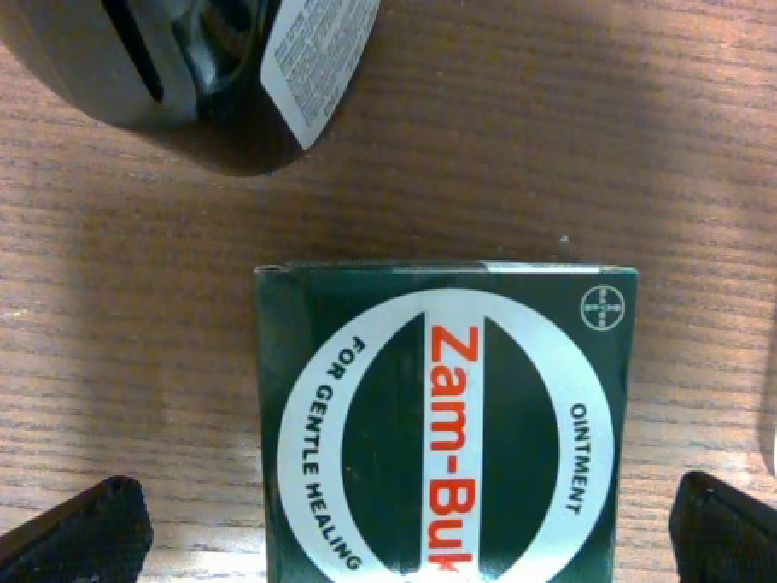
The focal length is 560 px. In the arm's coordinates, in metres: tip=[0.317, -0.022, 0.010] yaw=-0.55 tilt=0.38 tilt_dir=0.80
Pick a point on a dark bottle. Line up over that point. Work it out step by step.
Dark bottle: pixel (216, 76)
Going straight down, the gripper lands at: (392, 505)
Offset right in the picture ≈ -0.020 m
Offset up in the picture ≈ 0.060 m
Picture right, in the arm's axes = (cos(yaw), sin(yaw)) = (cos(-0.55), sin(-0.55)) = (0.853, -0.523)
Picture up, in the arm's axes = (-sin(yaw), cos(yaw)) = (0.523, 0.853)
Move = offset right · picture right + offset up · picture up = -0.020 · (0.853, -0.523) + 0.060 · (0.523, 0.853) = (0.014, 0.062) m
Goal = tip + move = (0.317, -0.022) + (0.014, 0.062) = (0.331, 0.040) m
Length of the move = √(0.014² + 0.062²) = 0.064 m
Lined up already (within 0.02 m)? 0.064 ≥ 0.02, so no
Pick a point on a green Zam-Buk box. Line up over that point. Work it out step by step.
Green Zam-Buk box: pixel (444, 368)
Going straight down, the gripper lands at: (392, 505)
Offset right in the picture ≈ 0.008 m
Offset up in the picture ≈ 0.025 m
Picture right, in the arm's axes = (cos(yaw), sin(yaw)) = (cos(-0.55), sin(-0.55)) = (0.853, -0.523)
Picture up, in the arm's axes = (-sin(yaw), cos(yaw)) = (0.523, 0.853)
Move = offset right · picture right + offset up · picture up = 0.008 · (0.853, -0.523) + 0.025 · (0.523, 0.853) = (0.020, 0.017) m
Goal = tip + move = (0.317, -0.022) + (0.020, 0.017) = (0.337, -0.005) m
Length of the move = √(0.020² + 0.017²) = 0.026 m
Lined up already (within 0.02 m)? 0.026 ≥ 0.02, so no
